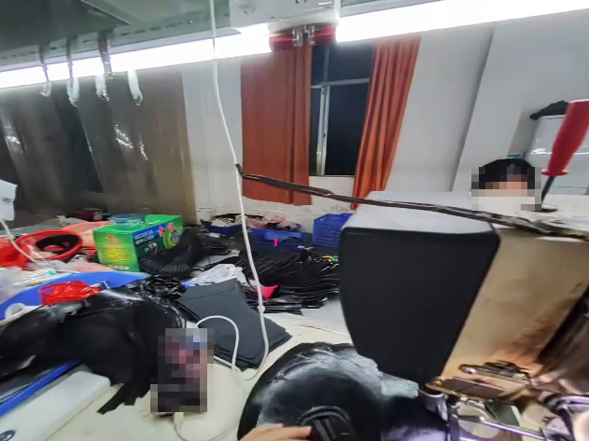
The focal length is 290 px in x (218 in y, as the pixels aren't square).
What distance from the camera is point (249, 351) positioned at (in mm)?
552

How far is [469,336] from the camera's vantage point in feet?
0.534

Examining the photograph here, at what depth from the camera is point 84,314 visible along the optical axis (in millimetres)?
488

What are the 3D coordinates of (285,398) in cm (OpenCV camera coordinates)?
(-1.3, 34.3, 39.3)

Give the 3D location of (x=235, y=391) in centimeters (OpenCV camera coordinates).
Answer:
(-9.8, 38.2, 45.7)

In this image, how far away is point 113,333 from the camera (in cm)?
48.2

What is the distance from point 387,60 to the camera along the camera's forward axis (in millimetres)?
2842

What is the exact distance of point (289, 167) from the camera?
11.328 feet

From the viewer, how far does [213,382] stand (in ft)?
1.566

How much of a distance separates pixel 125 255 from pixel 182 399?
0.902 metres

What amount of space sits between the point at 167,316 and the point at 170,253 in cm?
76.8

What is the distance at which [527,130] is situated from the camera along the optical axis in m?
2.879

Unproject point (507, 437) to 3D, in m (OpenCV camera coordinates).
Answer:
(0.186, 0.253, 0.239)

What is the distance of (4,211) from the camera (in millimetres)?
1180
